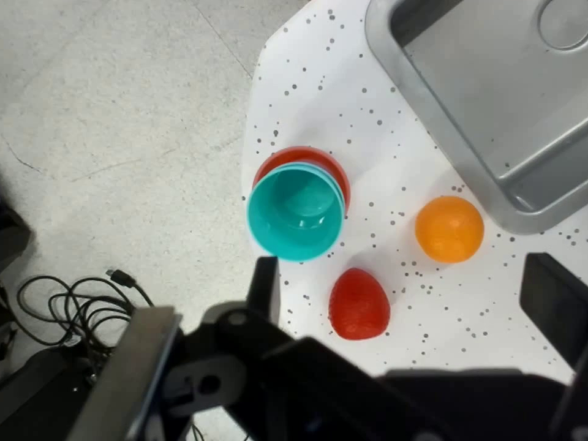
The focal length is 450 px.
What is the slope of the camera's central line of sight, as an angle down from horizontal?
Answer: 71 deg
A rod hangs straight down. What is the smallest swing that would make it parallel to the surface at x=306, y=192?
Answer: 78 deg
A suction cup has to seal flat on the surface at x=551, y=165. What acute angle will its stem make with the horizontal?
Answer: 11 deg
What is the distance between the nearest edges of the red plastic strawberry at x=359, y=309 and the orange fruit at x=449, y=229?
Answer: 41 millimetres
